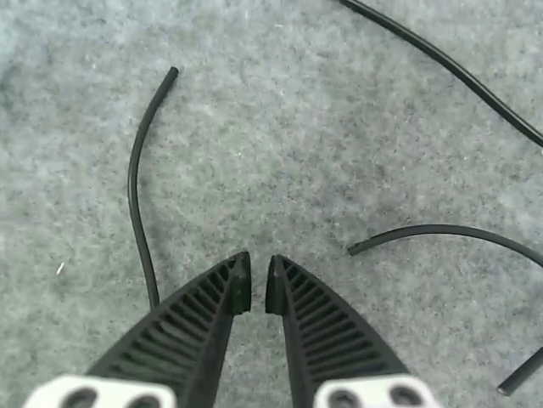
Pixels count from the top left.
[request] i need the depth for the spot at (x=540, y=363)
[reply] 15.8cm.
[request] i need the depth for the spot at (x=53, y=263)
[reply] 14.3cm.
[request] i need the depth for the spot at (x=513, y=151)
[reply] 17.6cm.
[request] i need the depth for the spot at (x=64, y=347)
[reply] 14.0cm.
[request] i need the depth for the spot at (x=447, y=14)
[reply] 18.1cm.
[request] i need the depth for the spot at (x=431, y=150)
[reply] 17.1cm.
